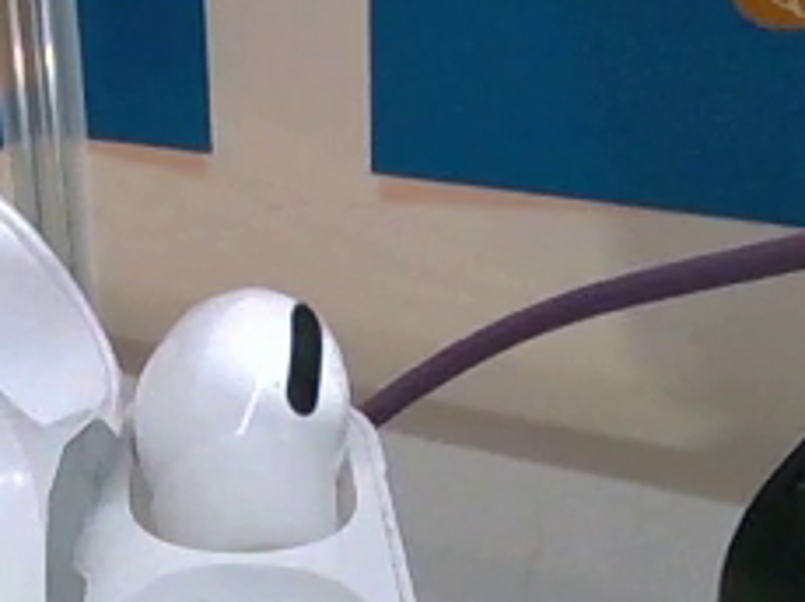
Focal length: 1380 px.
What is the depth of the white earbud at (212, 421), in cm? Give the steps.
Actual size ≈ 1.4 cm
Opposite edges: (131, 421), (348, 421)
Apparent size = 348 − 131 = 217 px
Depth = focal length × actual size / apparent size = 1380 × 1.4 / 217 = 8.9 cm
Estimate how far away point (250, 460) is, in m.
0.085
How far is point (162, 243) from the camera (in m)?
0.927
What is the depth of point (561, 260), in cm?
78.3
